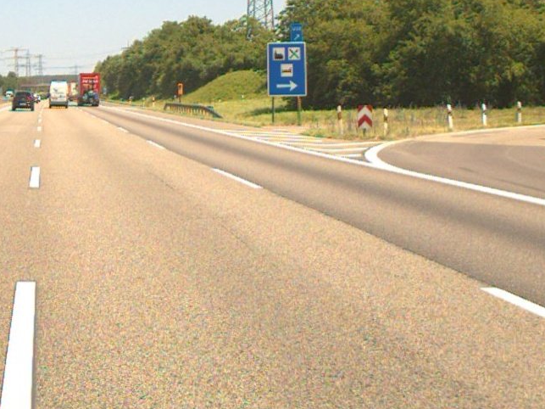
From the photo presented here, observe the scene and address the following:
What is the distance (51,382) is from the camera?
23.7ft

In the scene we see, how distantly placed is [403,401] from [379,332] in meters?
1.99

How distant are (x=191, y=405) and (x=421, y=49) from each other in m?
74.5

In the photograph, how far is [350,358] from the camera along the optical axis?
8.20m

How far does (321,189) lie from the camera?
883 inches

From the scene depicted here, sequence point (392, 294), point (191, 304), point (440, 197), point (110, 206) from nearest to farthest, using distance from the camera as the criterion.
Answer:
point (191, 304) → point (392, 294) → point (110, 206) → point (440, 197)

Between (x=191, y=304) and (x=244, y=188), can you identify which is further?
(x=244, y=188)

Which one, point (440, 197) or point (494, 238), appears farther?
point (440, 197)

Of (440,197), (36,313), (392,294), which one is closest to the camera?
(36,313)

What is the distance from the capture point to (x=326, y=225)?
648 inches

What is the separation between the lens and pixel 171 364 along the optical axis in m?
7.87

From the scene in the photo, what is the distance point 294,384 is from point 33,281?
4.37 m

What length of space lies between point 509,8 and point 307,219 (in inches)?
2632

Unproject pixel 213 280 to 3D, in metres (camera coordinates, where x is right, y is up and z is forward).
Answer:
(-0.49, -0.59, 11.34)

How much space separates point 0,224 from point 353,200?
6450mm

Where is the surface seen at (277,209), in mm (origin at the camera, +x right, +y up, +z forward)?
(58, -54, 18354)

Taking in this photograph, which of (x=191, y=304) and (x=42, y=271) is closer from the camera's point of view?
(x=191, y=304)

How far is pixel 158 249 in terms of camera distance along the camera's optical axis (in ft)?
44.6

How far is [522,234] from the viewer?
51.7 feet

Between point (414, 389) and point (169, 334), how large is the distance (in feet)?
6.32

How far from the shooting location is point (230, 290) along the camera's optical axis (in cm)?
1083

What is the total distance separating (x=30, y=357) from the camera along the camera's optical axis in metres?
8.16

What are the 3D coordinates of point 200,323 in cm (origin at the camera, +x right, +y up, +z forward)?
(-49, -76, 926)
